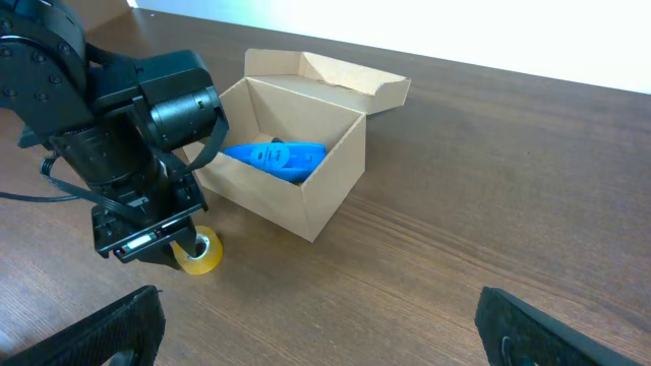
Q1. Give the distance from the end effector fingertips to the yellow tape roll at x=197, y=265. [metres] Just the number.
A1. 0.321

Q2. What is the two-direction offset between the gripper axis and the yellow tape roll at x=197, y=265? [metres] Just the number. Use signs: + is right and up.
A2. -0.144, -0.172

